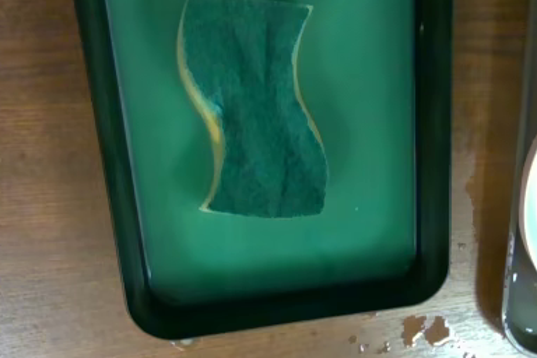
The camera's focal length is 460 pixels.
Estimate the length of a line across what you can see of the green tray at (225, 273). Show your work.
Physical span ≈ 18.9 cm
Edges: (104, 156), (449, 156)
Span in pixels = 449 - 104 = 345 px
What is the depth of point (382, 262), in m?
0.306
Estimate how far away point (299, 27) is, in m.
0.240
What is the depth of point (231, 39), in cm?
23.2
